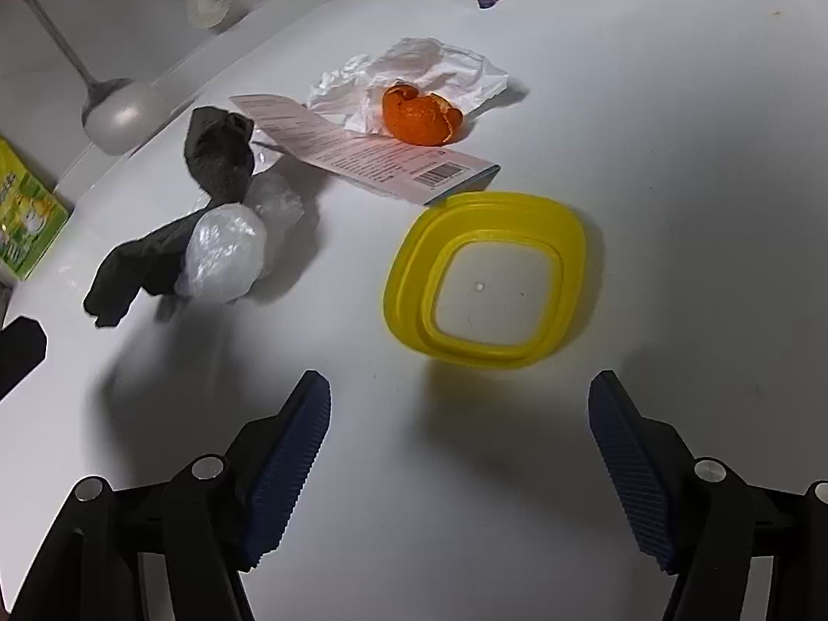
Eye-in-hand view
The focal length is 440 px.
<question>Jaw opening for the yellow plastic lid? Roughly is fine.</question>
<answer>around 7 centimetres</answer>
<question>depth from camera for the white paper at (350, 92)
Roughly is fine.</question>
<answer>around 22 centimetres</answer>
